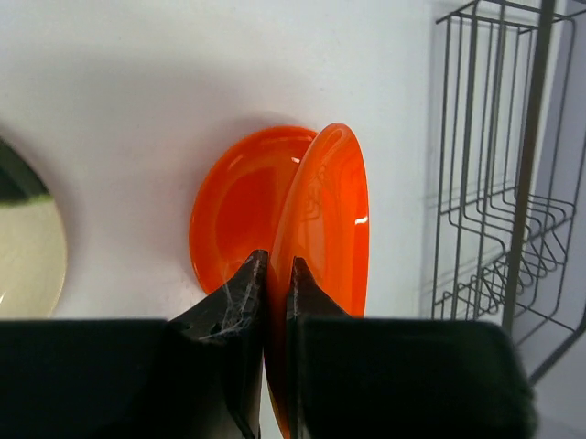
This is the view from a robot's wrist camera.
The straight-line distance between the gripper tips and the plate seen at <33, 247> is 5.3 inches.
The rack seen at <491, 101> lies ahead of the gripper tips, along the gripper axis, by 12.0 inches.
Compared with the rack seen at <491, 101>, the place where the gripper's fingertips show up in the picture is lower.
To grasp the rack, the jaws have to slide right.
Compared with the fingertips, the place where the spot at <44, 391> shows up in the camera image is lower.
